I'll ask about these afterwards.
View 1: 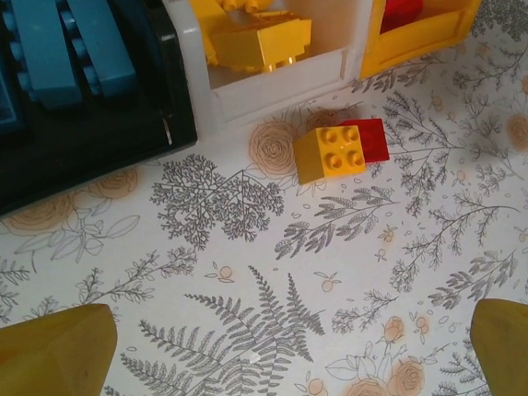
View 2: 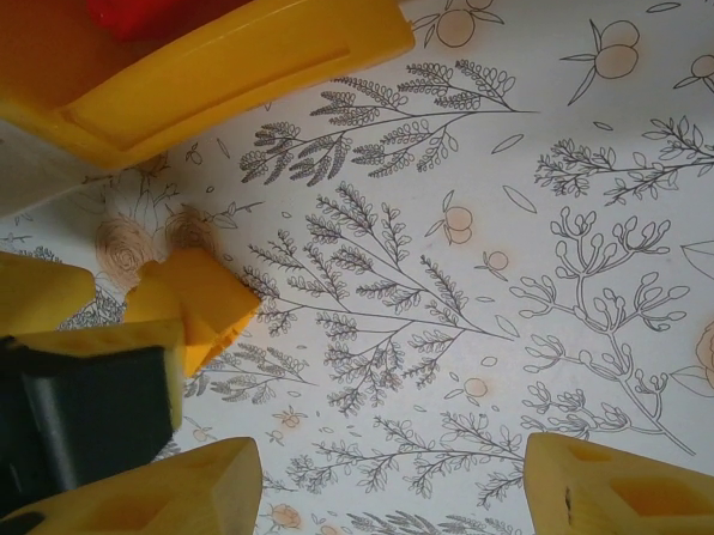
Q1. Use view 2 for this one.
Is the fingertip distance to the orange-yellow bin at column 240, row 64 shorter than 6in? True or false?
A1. true

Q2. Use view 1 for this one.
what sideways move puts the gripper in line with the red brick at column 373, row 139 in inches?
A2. right: 2.4in

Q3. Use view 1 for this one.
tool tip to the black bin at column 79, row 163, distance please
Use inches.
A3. 5.4in

